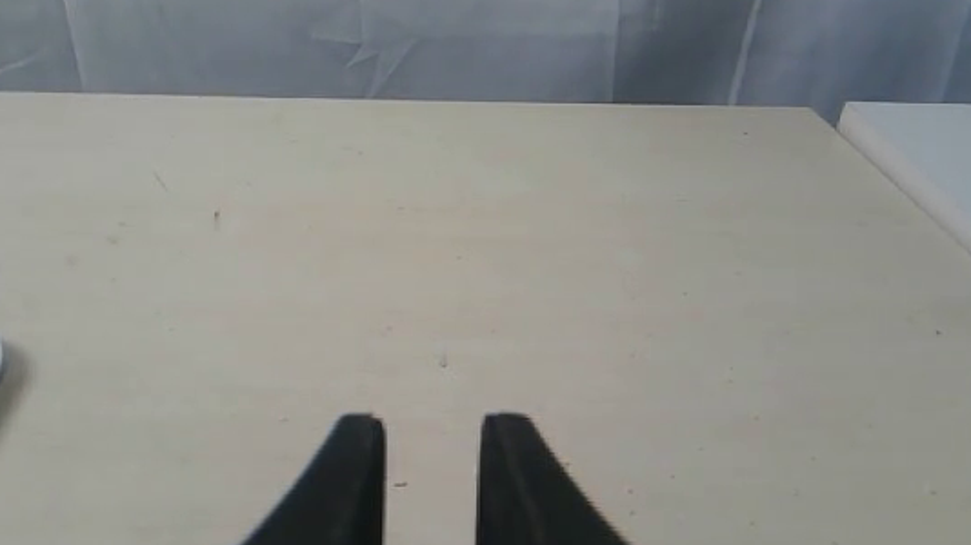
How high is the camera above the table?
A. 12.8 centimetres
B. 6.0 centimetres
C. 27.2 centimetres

C

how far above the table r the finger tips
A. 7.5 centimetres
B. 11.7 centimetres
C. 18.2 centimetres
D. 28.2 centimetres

C

